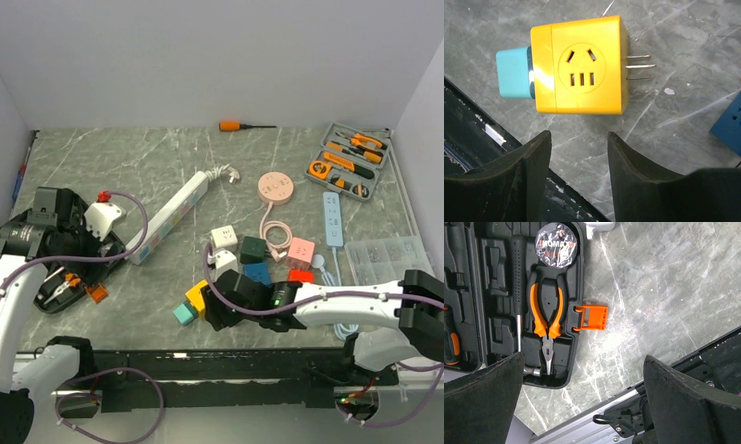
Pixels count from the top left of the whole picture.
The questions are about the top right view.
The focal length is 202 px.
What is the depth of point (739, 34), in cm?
14.9
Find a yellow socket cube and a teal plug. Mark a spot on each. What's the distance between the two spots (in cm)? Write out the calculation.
Yellow socket cube: at (580, 78), depth ≈ 12.5 cm
Teal plug: at (513, 73), depth ≈ 15.9 cm
Offset in the image plane ≈ 5.4 cm
Depth offset = 15.9 - 12.5 = 3.4 cm
Total distance = √(offset in the image plane² + depth offset²) = √(5.4² + 3.4²) = 6.4 cm
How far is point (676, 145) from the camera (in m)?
0.174
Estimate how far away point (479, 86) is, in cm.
21.9
